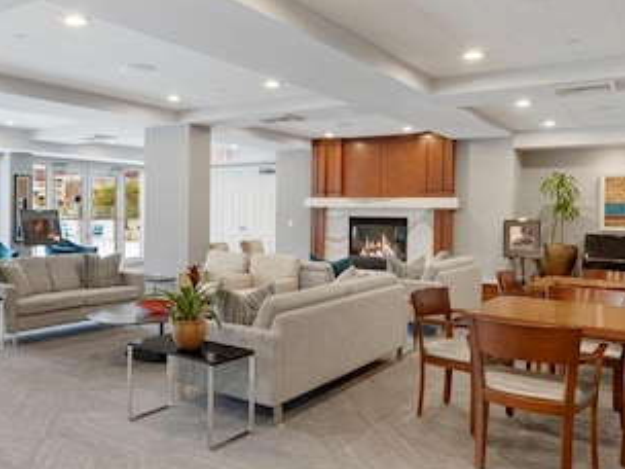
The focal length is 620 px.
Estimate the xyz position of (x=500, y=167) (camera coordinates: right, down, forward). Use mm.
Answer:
(2527, -957, 9561)

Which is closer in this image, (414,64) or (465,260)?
(414,64)

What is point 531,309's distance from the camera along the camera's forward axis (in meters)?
4.41

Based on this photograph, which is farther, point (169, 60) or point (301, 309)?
point (169, 60)

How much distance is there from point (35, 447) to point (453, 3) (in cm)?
355

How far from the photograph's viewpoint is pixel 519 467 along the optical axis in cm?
360

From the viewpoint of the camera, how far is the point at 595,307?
4546 mm

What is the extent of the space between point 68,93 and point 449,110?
3.91m

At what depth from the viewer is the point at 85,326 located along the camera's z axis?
6.49 metres

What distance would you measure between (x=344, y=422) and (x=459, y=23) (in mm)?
2694

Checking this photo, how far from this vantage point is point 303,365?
4141 millimetres

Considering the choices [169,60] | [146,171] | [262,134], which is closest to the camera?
[169,60]

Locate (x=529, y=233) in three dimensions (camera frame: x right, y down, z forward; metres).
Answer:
(2.84, -0.03, 9.41)

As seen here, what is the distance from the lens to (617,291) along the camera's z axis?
5.56m

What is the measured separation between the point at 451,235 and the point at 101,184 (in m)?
6.64

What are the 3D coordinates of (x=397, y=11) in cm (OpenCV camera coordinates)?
(49, -139, 405)

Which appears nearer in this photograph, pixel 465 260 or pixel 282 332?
pixel 282 332

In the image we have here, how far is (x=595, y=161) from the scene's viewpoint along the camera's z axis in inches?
402

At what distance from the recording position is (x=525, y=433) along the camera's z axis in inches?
163

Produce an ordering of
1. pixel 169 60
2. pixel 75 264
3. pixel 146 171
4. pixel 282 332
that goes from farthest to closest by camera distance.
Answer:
1. pixel 146 171
2. pixel 75 264
3. pixel 169 60
4. pixel 282 332

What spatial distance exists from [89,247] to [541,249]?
7.39 meters

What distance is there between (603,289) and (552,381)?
2.32 m

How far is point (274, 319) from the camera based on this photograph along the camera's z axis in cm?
398
